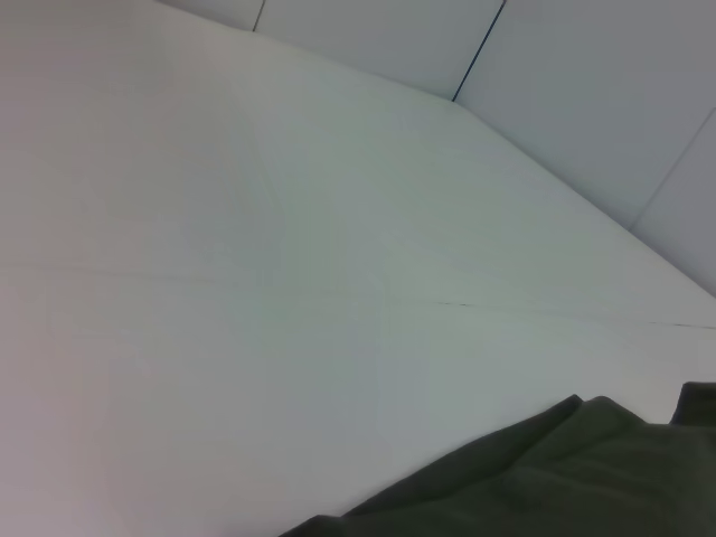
**What's the camera depth reading for the shirt @ (536, 470)? (Unit: inches) Just the number.**
12.7

**Quick one: depth of pixel (159, 99)? (Unit: inches) Just the number.**
21.4

**Which is farther out, pixel (649, 56) or pixel (21, 319)?**
pixel (649, 56)

**How far back from the lens is pixel (545, 156)? (Unit: inches) Just the number.**
40.0

